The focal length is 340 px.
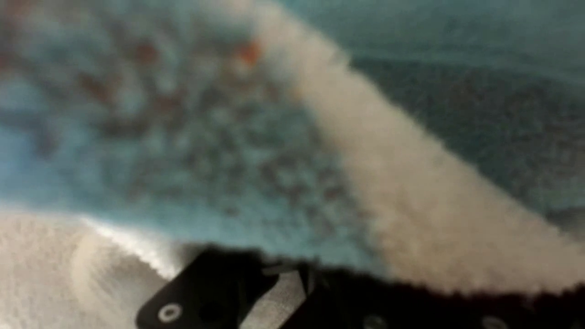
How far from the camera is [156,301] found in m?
0.084
